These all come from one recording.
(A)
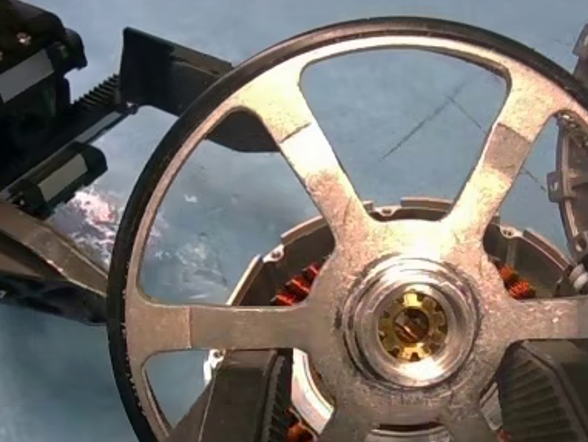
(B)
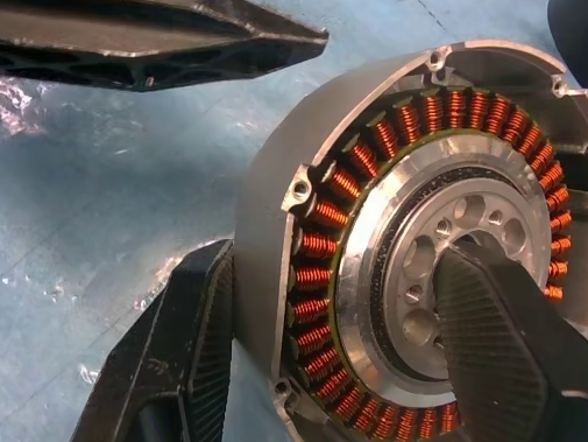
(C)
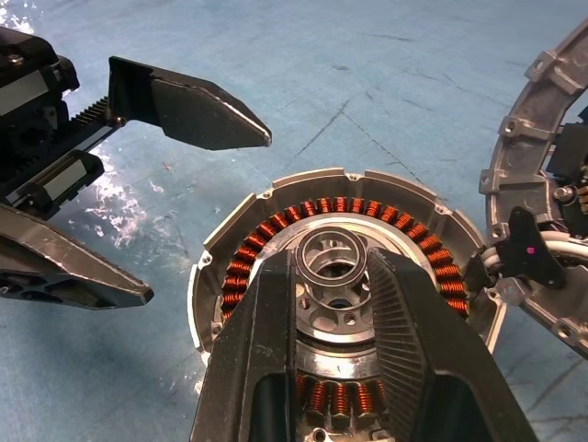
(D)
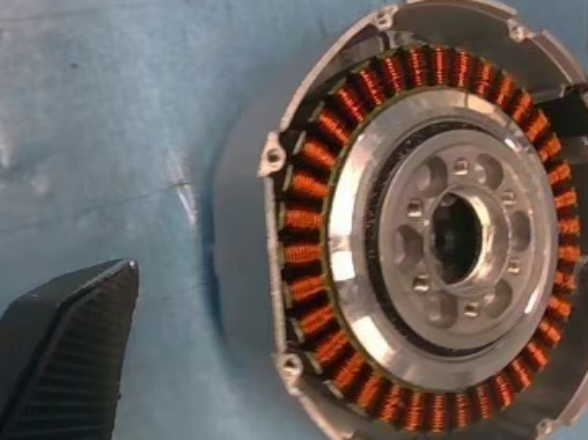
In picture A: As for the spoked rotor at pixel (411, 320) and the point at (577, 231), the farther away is the point at (577, 231).
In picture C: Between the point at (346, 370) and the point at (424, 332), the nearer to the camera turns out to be the point at (424, 332).
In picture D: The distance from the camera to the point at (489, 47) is 5.7 inches.
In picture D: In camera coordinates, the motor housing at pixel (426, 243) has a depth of 5.1 inches.
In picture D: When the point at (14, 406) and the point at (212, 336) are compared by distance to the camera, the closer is the point at (14, 406).
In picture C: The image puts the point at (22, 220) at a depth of 3.7 inches.
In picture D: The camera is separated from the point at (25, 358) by 2.7 inches.
